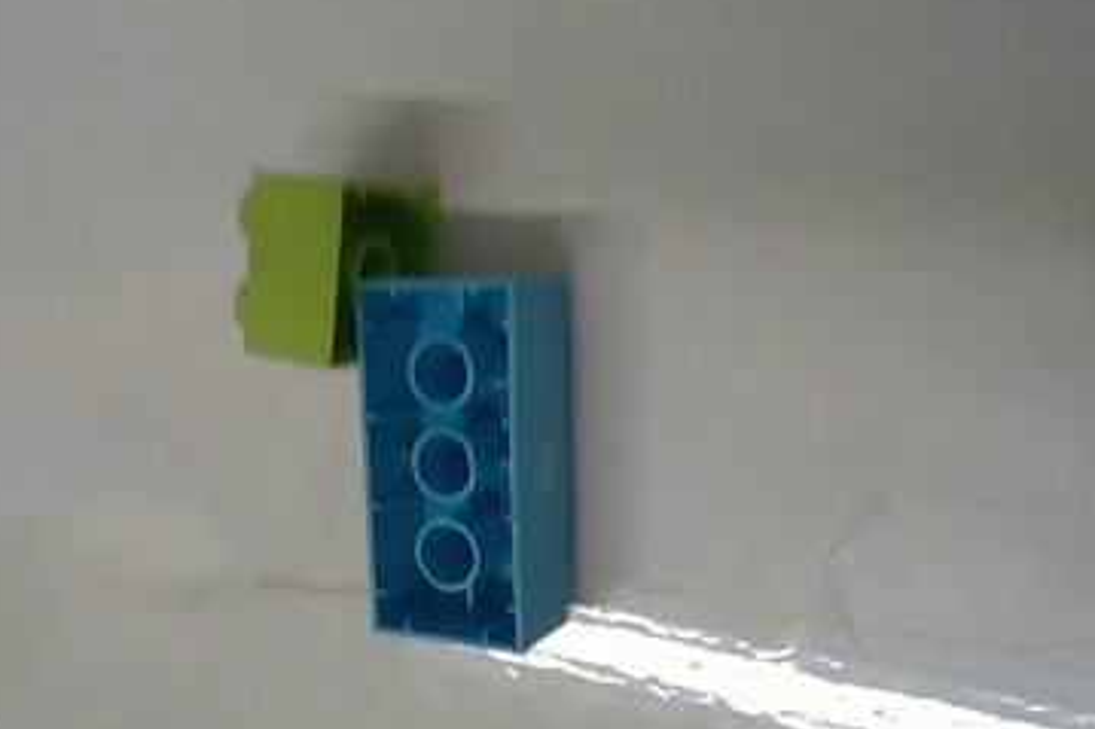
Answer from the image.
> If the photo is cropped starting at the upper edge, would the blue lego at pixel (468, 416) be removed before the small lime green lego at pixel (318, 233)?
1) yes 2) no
2)
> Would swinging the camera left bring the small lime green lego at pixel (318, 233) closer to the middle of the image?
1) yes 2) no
1)
